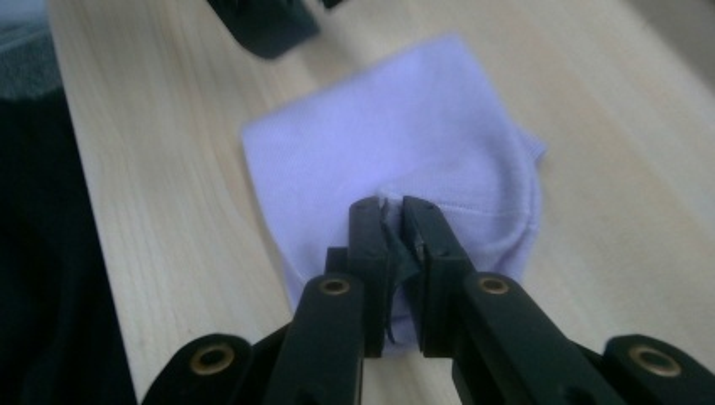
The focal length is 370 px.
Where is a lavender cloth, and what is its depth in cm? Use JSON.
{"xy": [405, 132], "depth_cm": 10.6}
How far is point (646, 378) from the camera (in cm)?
4.8
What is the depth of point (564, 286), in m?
0.120
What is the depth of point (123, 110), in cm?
15.0
